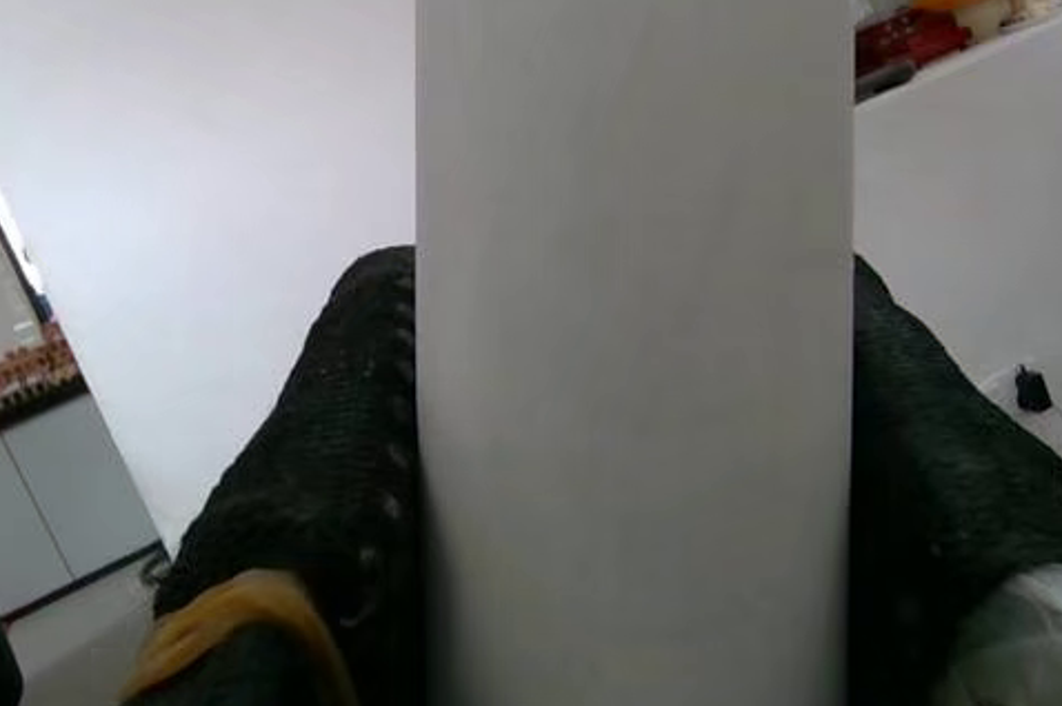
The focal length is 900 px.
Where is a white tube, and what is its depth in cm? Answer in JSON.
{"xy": [636, 258], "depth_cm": 5.7}
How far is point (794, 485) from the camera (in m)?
0.060
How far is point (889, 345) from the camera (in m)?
0.069
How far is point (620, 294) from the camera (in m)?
0.057
